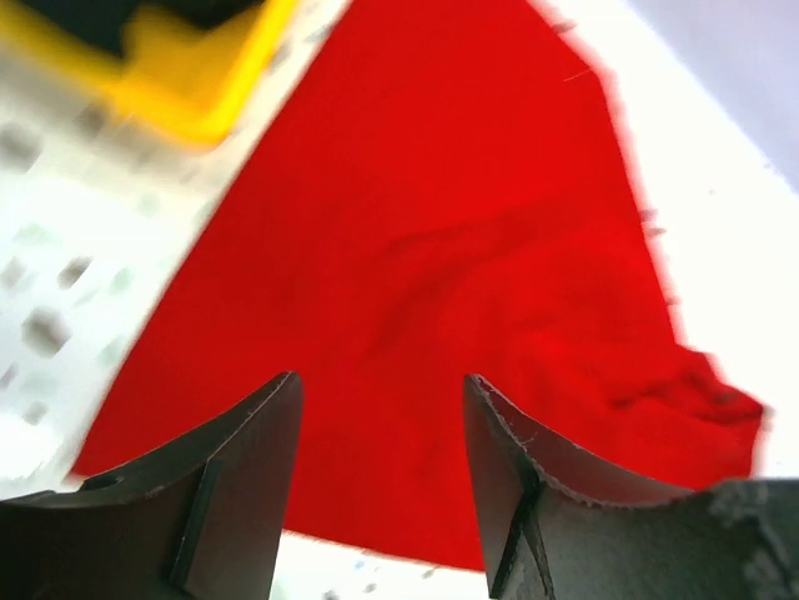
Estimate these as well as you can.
how far forward must the claw go to be level with the yellow bin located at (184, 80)
Report lengths in millimeters.
Answer:
195
how far forward must the claw go to be level with the red cloth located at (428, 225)
Report lengths in millimeters.
Answer:
192
How big is the sideways gap from the hand to the red cloth, and which way? Report lengths in millimeters. Count right as positive.
Answer:
+25
What is the lateral distance, with direction, from the gripper tips to the yellow bin? Report lengths in millimeters. Positive means right.
Answer:
-116
